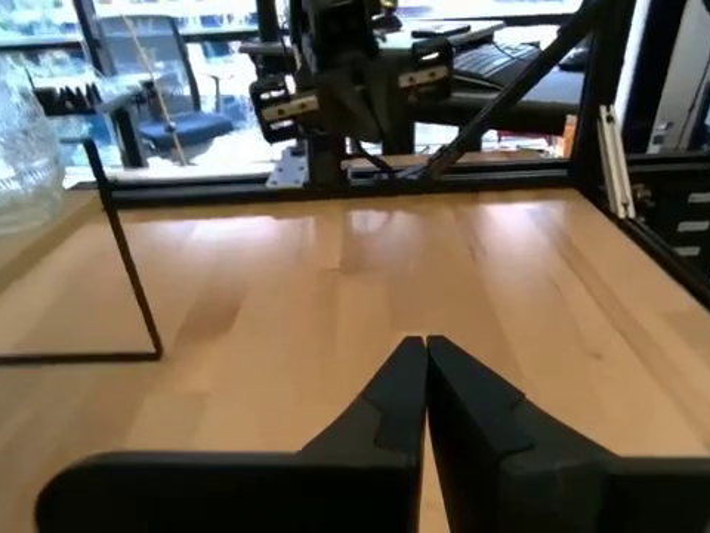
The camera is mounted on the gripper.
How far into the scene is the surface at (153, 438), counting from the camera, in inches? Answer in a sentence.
The estimated depth of the surface at (153, 438) from the camera is 12.8 inches.

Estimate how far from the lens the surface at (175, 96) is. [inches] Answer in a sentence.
Measured from the camera, the surface at (175, 96) is 119.0 inches away.

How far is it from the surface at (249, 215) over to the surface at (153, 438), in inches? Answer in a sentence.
Measured in 3D, the distance from the surface at (249, 215) to the surface at (153, 438) is 14.2 inches.

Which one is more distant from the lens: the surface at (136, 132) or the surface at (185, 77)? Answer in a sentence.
In this photo, of the surface at (136, 132) and the surface at (185, 77), the more distant one is the surface at (185, 77).

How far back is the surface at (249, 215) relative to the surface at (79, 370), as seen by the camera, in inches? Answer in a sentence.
The range offset of the surface at (249, 215) beyond the surface at (79, 370) is 9.7 inches.

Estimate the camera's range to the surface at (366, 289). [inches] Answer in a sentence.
The surface at (366, 289) lies at roughly 18.4 inches from the camera.

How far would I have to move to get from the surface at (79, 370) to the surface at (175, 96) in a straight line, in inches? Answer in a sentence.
The surface at (175, 96) lies at a distance from the surface at (79, 370) of about 118.2 inches.

